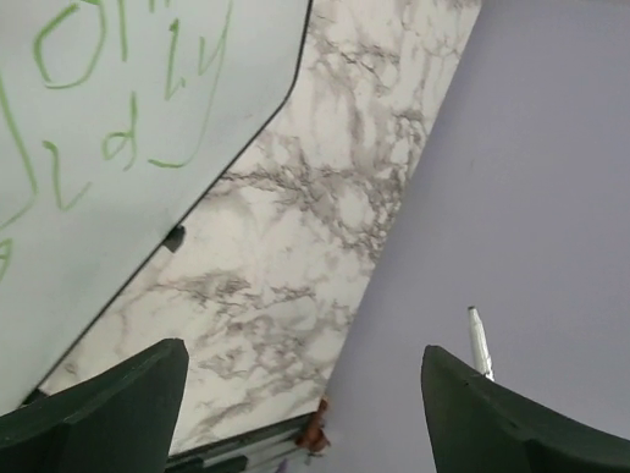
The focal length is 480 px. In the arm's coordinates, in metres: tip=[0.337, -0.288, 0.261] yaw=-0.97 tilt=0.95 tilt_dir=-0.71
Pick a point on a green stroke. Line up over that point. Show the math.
Green stroke: at (37, 45)
Where the gripper would land: (47, 221)
Offset right in the picture ≈ 0.004 m
Offset up in the picture ≈ 0.076 m
Picture right, in the arm's axes = (cos(yaw), sin(yaw)) = (cos(-0.97), sin(-0.97)) = (0.565, -0.825)
Picture up, in the arm's axes = (-sin(yaw), cos(yaw)) = (0.825, 0.565)
Move = offset right × picture right + offset up × picture up = 0.004 × (0.565, -0.825) + 0.076 × (0.825, 0.565) = (0.065, 0.040) m
Goal = tip + move = (0.337, -0.288) + (0.065, 0.040) = (0.402, -0.248) m
Length of the move = √(0.065² + 0.040²) = 0.076 m
Lined up before moving (within 0.02 m)? 0.076 ≥ 0.02, so no
